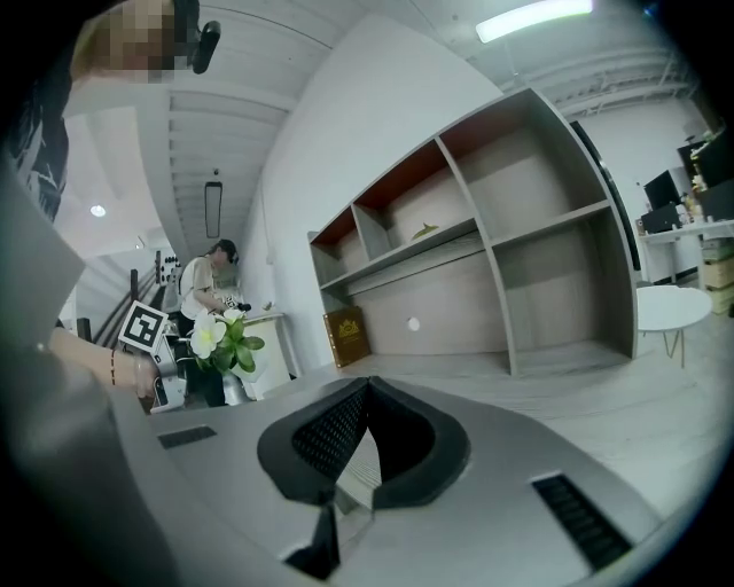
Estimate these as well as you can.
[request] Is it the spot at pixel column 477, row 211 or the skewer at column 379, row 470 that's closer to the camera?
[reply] can't see any skewer
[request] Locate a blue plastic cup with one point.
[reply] not visible
[request] Give the pixel coordinates of any flowers.
[reply] column 218, row 338
